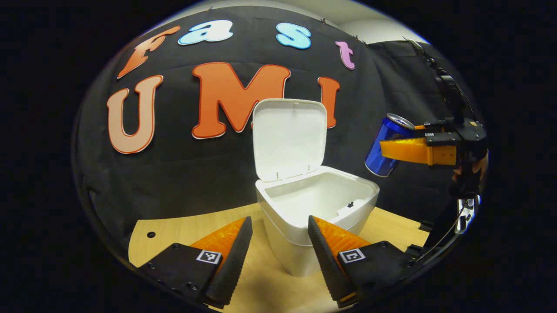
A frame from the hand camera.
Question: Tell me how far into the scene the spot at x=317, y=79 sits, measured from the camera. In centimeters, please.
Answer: About 50.2 cm.

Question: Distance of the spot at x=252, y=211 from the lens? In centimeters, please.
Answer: About 58.6 cm.

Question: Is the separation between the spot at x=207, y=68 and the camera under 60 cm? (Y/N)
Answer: Y

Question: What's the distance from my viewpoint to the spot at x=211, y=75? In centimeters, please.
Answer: Roughly 33.7 cm from the viewpoint.

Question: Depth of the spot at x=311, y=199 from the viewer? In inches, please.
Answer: That's 15.3 in.

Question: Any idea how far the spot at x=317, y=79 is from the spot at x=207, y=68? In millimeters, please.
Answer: Close to 453 mm.

